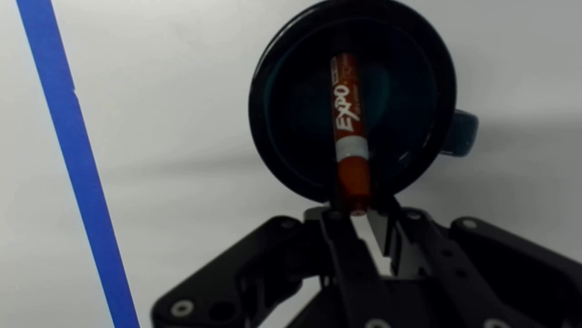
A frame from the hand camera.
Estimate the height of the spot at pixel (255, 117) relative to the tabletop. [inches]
3.4 inches
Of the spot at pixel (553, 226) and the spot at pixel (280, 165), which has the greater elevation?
The spot at pixel (280, 165)
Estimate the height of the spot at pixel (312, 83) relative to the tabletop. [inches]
0.8 inches
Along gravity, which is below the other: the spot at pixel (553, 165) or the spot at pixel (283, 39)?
The spot at pixel (553, 165)
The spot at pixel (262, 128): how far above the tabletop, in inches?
3.4 inches
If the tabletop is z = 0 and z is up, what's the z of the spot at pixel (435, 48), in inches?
3.6 inches
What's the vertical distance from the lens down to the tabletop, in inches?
10.0 inches
